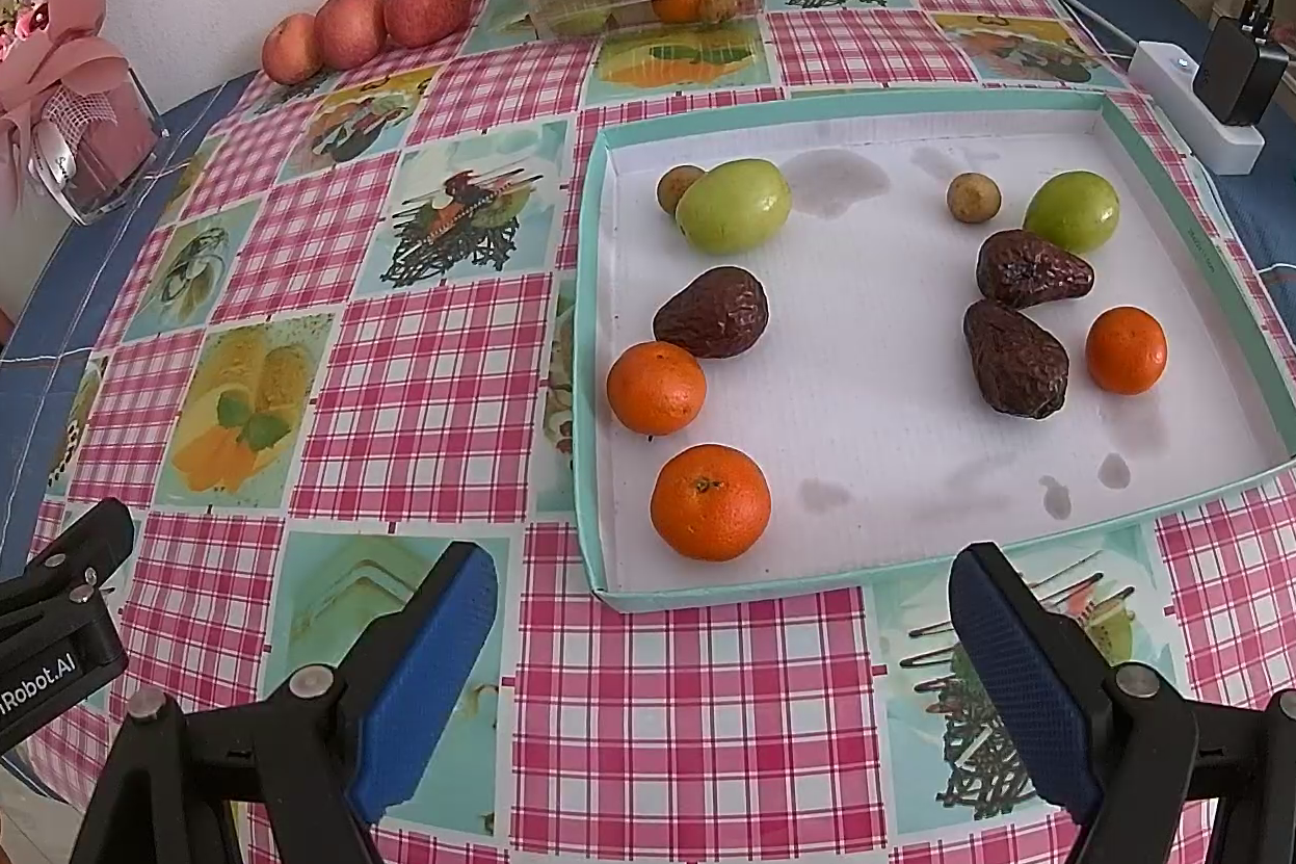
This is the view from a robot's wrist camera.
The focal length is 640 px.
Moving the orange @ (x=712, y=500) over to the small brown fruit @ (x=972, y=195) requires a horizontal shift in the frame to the right.
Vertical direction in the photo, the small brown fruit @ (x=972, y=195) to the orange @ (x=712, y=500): down.
